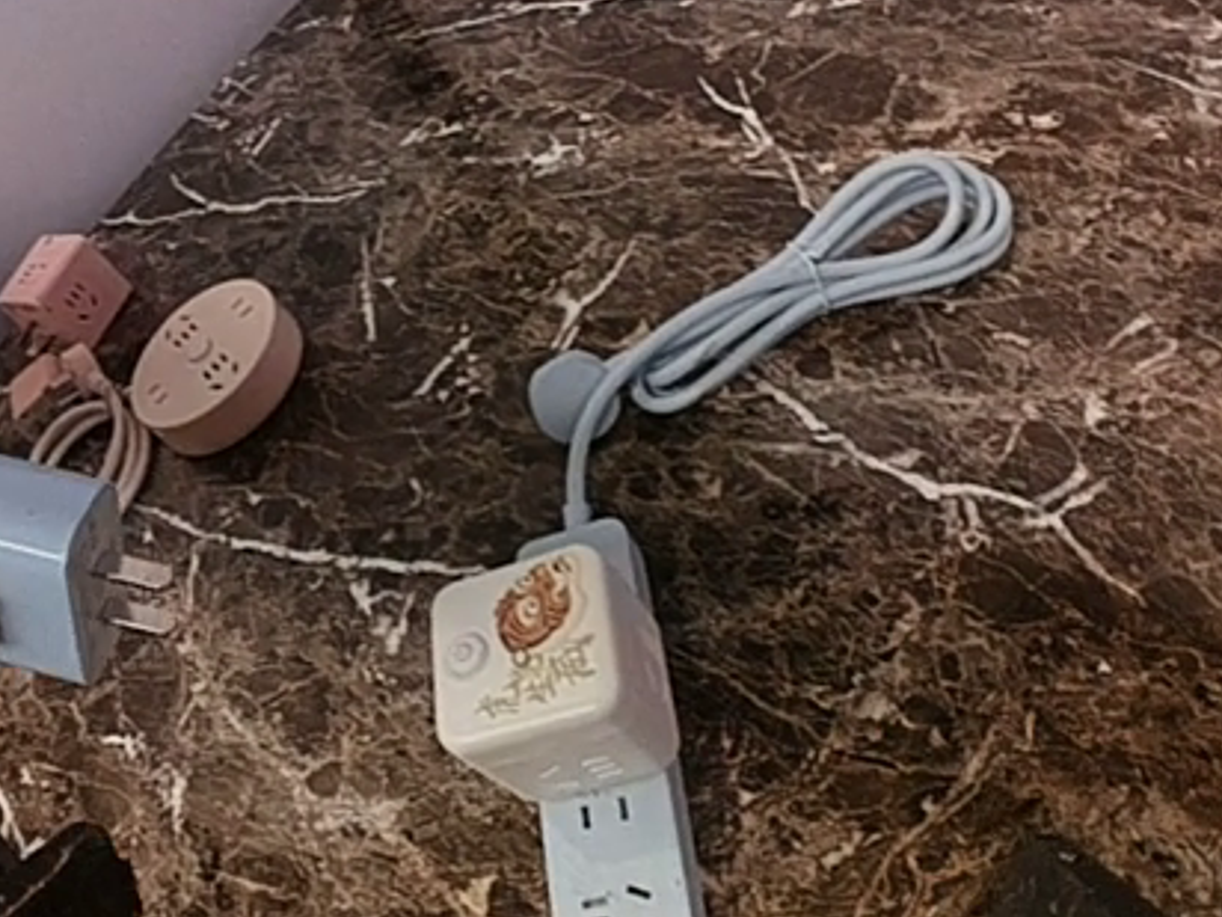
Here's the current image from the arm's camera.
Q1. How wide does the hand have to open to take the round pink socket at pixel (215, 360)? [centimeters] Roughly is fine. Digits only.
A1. 10

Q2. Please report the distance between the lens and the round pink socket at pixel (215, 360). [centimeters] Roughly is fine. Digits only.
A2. 52

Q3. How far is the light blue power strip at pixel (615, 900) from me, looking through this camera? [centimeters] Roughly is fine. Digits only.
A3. 28

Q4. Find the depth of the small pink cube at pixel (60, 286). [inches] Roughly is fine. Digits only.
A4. 24

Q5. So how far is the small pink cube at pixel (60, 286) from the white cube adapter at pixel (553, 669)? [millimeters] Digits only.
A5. 483

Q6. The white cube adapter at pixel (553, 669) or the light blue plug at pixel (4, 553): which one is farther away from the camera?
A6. white cube adapter

